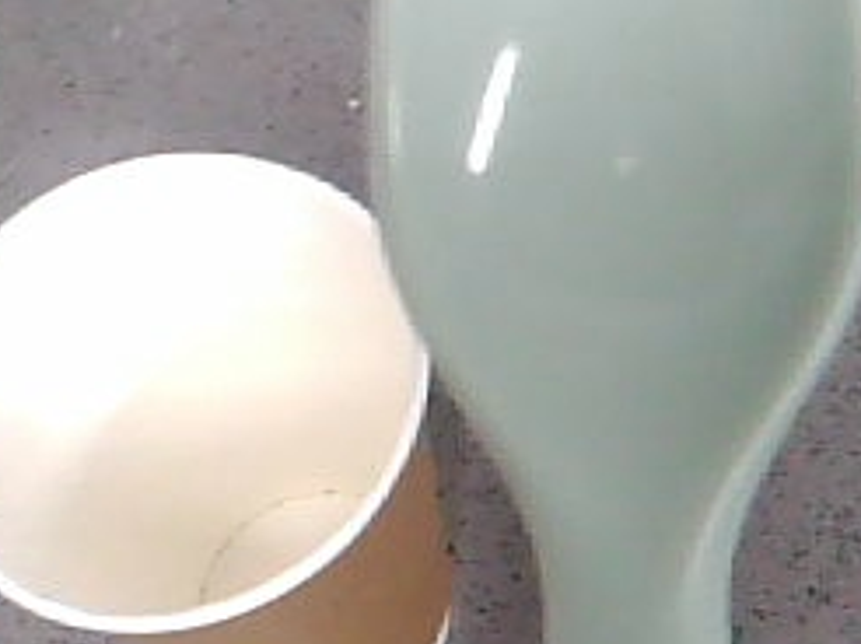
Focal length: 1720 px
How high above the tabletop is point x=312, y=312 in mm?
Point x=312, y=312 is 86 millimeters above the tabletop.
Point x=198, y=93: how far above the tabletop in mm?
Measured up from the tabletop, point x=198, y=93 is at 0 millimeters.
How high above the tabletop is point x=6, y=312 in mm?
Point x=6, y=312 is 120 millimeters above the tabletop.
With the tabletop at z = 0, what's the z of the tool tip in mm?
The tool tip's height over the tabletop is 267 millimeters.
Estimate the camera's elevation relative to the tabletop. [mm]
The lens's height over the tabletop is 390 millimeters.
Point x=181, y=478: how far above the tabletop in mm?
Point x=181, y=478 is 41 millimeters above the tabletop.
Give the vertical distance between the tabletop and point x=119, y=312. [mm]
Measured up from the tabletop, point x=119, y=312 is at 98 millimeters.
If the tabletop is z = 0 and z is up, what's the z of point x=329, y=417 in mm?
Point x=329, y=417 is 41 millimeters above the tabletop.
